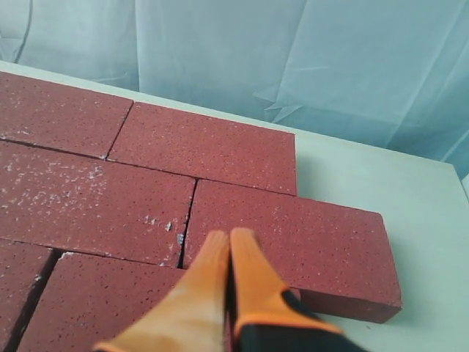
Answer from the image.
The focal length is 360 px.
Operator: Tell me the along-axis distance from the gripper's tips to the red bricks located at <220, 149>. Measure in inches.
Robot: approx. 14.0 inches
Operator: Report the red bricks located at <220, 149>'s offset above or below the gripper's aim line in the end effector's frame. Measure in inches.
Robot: 3.3 inches down
